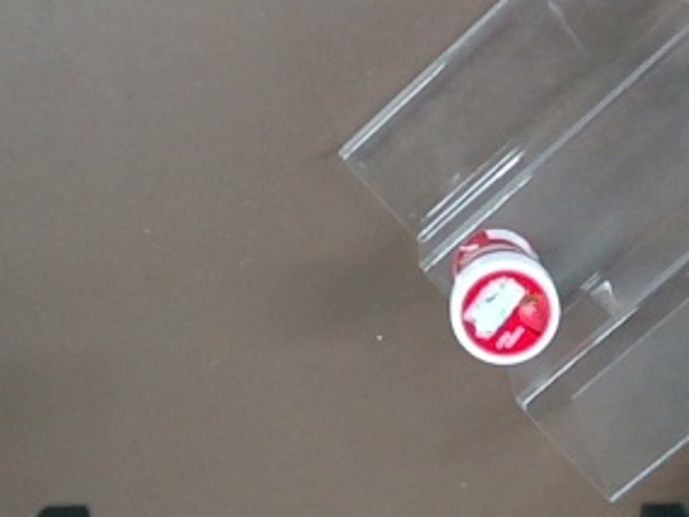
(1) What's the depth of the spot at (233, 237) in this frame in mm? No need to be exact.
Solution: 648
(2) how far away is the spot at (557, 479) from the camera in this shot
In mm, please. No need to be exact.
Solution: 666
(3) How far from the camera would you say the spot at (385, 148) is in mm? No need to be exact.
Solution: 621
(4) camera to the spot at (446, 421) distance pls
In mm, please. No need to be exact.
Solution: 663
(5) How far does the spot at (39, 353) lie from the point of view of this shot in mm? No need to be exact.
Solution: 683
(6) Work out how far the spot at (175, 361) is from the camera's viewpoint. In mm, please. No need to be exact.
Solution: 674
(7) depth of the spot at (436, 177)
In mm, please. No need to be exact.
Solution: 624
